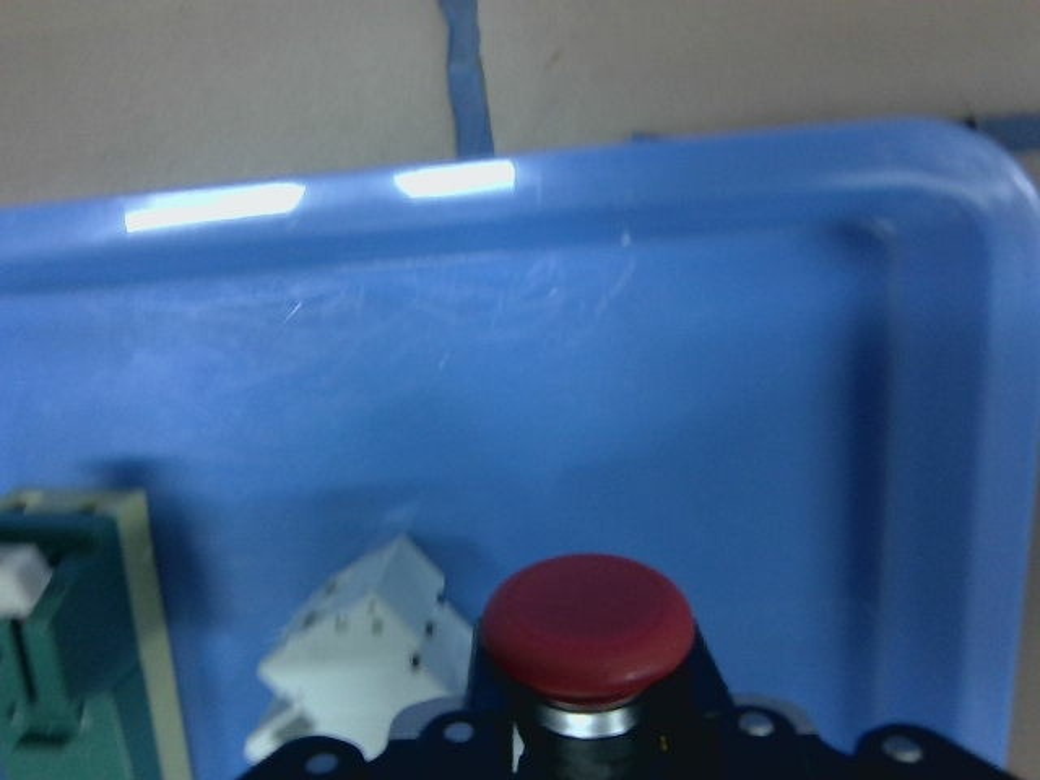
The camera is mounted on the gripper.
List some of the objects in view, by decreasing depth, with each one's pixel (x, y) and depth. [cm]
1. blue plastic tray: [792, 377]; 20.3 cm
2. green electronic component: [88, 691]; 20.3 cm
3. white plastic part: [381, 639]; 19.4 cm
4. white plastic part: [25, 574]; 19.2 cm

